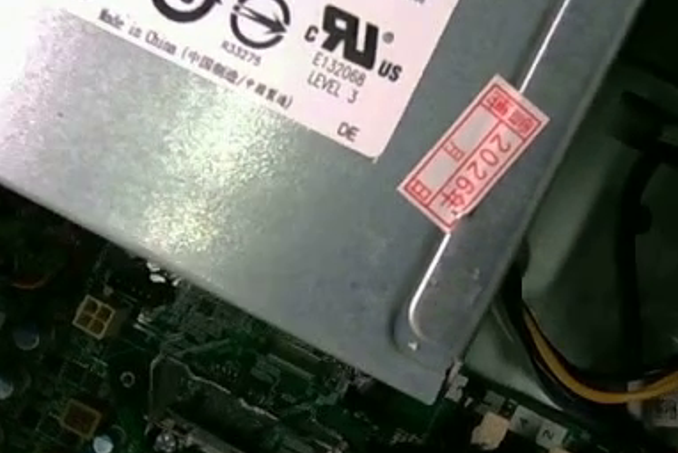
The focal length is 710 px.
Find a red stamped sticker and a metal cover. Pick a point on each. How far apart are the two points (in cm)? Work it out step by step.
Red stamped sticker: pixel (494, 132), depth ≈ 6.9 cm
Metal cover: pixel (277, 217), depth ≈ 7.0 cm
Gap across the image ≈ 2.3 cm
Depth gap = 7.0 - 6.9 = 0.1 cm
Total distance = √(gap across the image² + depth gap²) = √(2.3² + 0.1²) = 2.3 cm
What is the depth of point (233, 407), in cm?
21.2
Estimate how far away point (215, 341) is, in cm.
21.3
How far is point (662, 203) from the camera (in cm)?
21.9
